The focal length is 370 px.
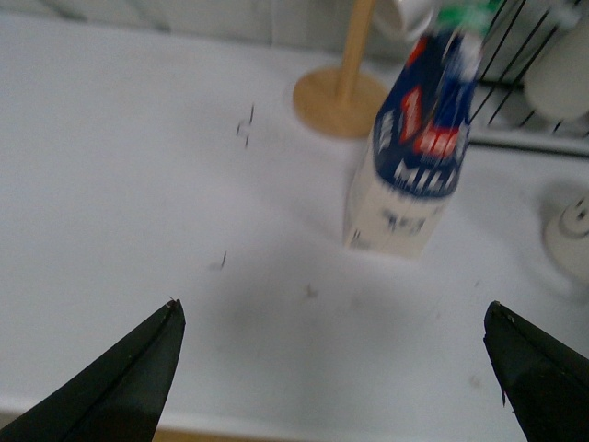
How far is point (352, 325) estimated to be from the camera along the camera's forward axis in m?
0.32

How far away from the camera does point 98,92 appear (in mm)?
453

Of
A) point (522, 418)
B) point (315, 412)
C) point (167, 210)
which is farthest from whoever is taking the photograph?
point (167, 210)

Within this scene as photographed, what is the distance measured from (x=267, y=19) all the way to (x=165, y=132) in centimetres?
20.6

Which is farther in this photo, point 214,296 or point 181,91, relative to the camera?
point 181,91

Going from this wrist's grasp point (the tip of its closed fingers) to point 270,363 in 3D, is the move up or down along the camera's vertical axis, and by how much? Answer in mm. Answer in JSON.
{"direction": "down", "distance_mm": 87}

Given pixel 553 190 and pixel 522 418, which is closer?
pixel 522 418

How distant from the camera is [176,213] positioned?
1.203ft

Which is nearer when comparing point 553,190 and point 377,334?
point 377,334

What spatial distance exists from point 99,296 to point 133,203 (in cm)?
10.2

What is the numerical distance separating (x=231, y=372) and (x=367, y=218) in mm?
164

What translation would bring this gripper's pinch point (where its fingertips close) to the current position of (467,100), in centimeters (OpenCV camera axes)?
(8.7, -9.1, 10.1)

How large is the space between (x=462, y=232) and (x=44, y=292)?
39.7 cm

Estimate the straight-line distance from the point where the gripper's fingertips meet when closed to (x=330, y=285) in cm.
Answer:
23.7

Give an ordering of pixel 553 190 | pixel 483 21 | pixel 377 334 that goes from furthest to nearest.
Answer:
pixel 553 190
pixel 377 334
pixel 483 21

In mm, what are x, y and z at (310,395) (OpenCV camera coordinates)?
(12, 130, 282)

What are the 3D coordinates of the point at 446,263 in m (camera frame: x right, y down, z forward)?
(0.148, 0.036, 0.357)

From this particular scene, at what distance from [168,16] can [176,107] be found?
0.15 metres

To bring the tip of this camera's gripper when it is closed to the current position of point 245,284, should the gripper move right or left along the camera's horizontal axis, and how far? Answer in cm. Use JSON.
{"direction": "left", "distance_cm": 5.3}

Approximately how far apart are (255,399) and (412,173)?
200 millimetres

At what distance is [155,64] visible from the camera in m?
0.49

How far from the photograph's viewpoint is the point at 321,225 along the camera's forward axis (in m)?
0.37

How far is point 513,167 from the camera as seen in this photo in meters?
0.43

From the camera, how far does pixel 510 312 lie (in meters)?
0.09

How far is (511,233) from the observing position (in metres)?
0.38

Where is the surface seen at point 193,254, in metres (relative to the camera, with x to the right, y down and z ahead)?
(-0.094, 0.026, 0.343)

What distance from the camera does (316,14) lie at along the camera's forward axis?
0.46 m
